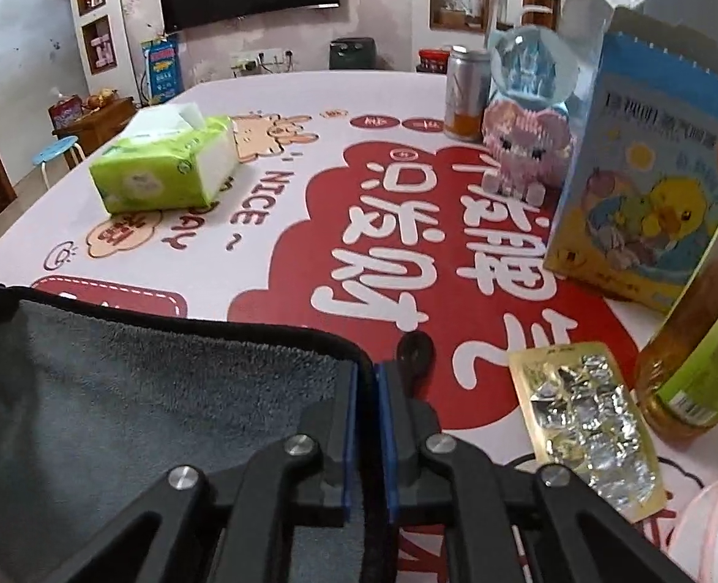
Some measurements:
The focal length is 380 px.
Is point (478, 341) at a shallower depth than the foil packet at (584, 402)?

no

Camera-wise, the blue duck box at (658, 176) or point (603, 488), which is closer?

Point (603, 488) is closer to the camera.

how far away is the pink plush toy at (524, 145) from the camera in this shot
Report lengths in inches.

Looks like 11.3 in.

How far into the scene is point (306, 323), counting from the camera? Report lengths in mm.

It's roughly 230 mm from the lens.

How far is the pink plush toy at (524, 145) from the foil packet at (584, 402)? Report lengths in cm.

The distance is about 22.3 cm.

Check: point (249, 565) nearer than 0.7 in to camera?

no

